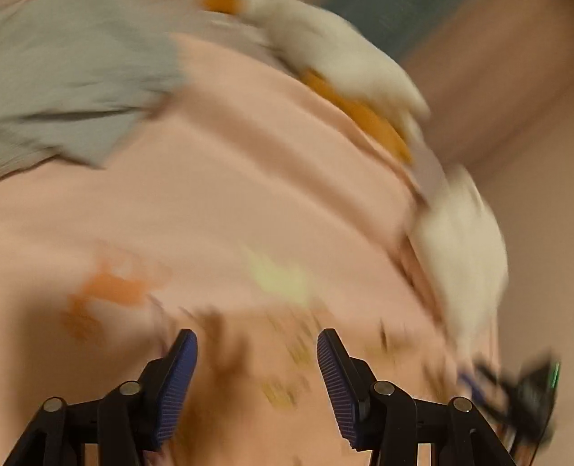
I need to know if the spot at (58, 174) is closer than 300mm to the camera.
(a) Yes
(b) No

(a) Yes

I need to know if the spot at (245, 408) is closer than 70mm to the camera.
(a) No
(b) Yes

(a) No

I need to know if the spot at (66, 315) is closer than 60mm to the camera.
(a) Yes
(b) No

(b) No

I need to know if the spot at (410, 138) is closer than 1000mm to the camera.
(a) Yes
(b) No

(a) Yes

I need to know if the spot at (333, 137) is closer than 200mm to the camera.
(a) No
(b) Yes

(a) No

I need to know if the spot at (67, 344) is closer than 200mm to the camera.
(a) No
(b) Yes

(b) Yes

